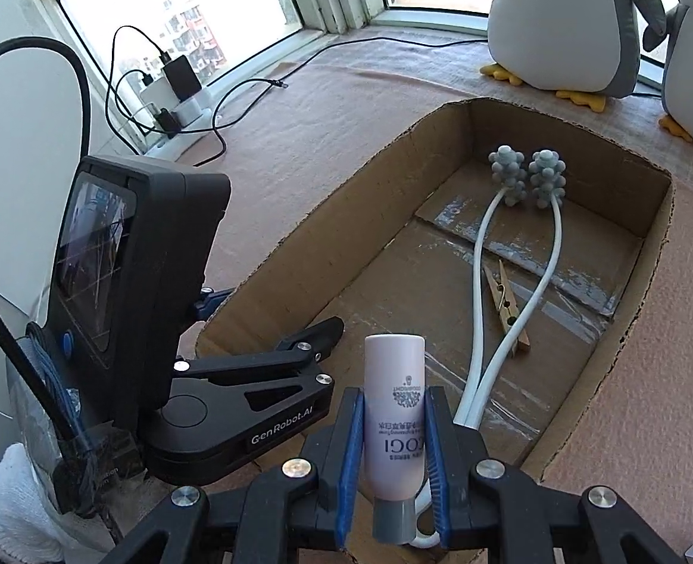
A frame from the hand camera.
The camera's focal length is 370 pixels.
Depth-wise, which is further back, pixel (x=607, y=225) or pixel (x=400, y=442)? pixel (x=607, y=225)
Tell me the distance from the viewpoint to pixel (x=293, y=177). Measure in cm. 34.7 centimeters
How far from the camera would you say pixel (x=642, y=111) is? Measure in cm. 27.2 centimeters
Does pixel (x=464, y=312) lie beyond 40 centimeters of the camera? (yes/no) no
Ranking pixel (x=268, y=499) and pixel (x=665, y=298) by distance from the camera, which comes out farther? pixel (x=665, y=298)
